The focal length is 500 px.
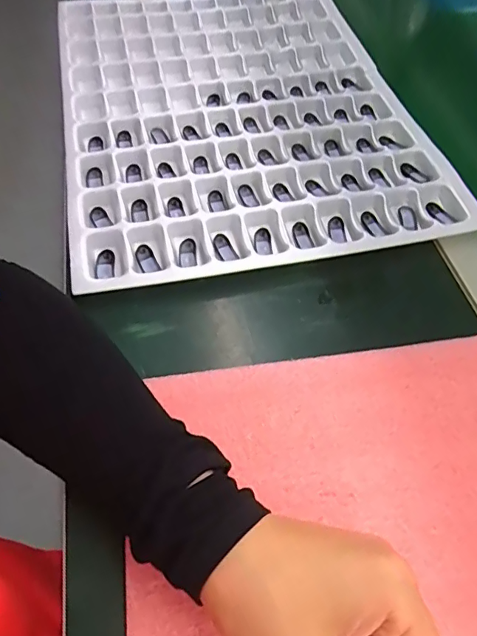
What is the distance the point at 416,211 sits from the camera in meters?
0.421

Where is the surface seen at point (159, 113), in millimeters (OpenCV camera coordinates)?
(-78, -202, 496)

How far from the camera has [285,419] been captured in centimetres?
29.9

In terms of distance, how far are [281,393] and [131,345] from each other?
115 millimetres

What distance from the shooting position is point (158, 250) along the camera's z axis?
40.4 cm

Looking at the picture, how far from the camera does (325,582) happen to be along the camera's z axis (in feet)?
0.617

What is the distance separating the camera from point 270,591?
18.4cm

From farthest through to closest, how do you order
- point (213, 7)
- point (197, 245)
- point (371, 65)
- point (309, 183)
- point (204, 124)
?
point (213, 7) → point (371, 65) → point (204, 124) → point (309, 183) → point (197, 245)

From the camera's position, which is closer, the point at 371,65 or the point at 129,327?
the point at 129,327

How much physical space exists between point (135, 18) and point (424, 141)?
39.2 centimetres

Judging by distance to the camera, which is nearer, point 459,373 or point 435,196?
point 459,373

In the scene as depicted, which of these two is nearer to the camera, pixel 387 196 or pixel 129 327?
pixel 129 327

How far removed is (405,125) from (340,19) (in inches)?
7.99

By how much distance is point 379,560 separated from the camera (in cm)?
19.5

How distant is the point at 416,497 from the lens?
27.1 cm

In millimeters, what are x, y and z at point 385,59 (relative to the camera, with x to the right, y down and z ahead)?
(385, -678, 1308)

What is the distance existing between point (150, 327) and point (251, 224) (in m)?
0.122

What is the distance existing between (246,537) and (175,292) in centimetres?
20.5

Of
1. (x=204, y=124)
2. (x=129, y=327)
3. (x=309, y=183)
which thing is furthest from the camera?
(x=204, y=124)

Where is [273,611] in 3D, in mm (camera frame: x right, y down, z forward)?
(13, 107, 181)

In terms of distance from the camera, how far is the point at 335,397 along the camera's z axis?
306 mm

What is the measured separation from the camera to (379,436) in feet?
0.956

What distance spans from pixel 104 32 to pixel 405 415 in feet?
1.871
